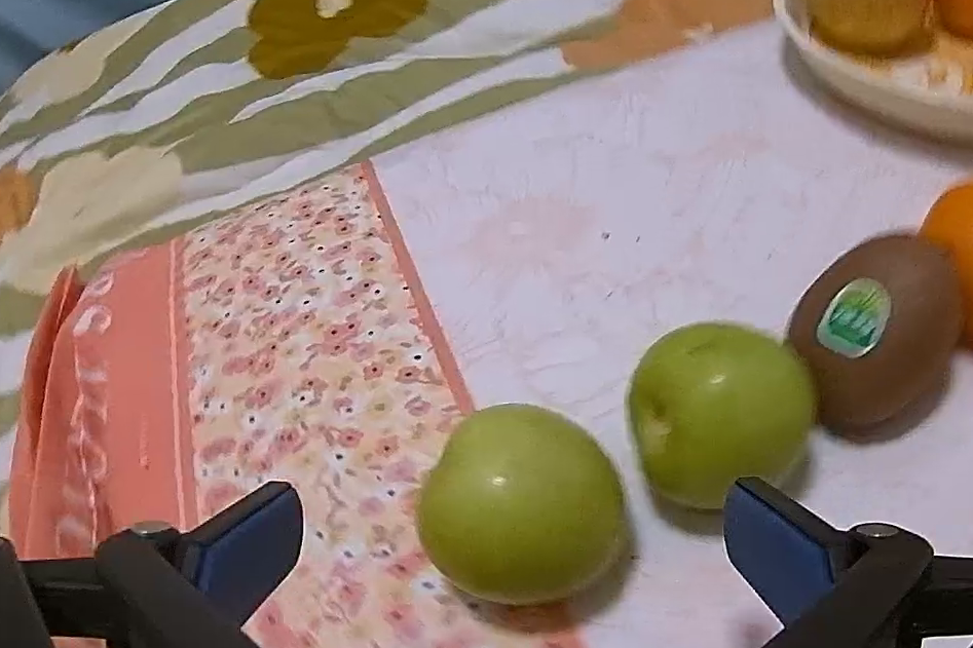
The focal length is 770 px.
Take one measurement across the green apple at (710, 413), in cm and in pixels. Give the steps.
Physical size ≈ 5.3 cm
Edge pixels: (635, 439), (812, 380)
Apparent size = √((812 − 635)² + (439 − 380)²) = 187 px
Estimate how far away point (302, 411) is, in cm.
28.0
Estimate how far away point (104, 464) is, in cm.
27.3
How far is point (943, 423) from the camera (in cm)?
21.9
